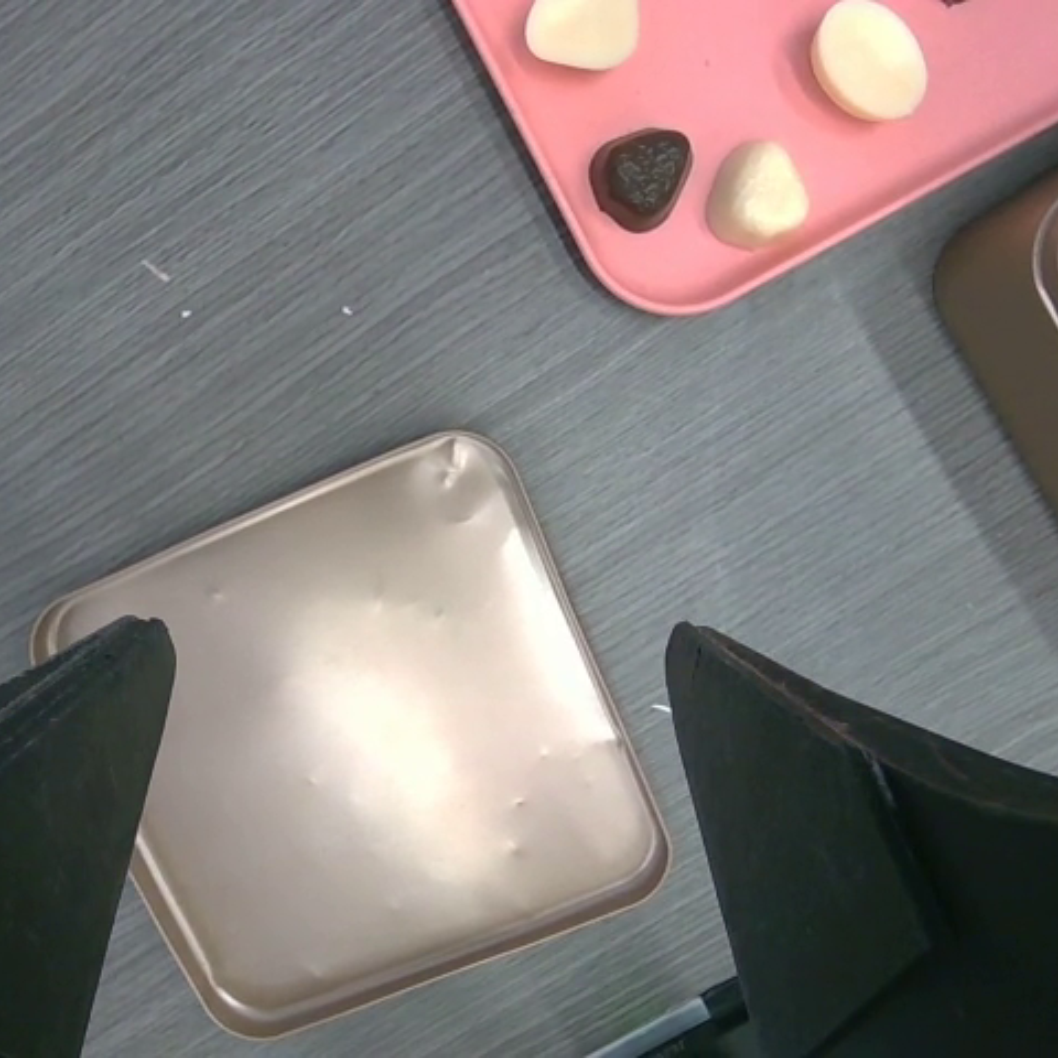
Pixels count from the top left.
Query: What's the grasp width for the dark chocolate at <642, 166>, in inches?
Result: Roughly 1.1 in.
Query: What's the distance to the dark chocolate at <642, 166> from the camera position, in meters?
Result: Roughly 0.269 m.
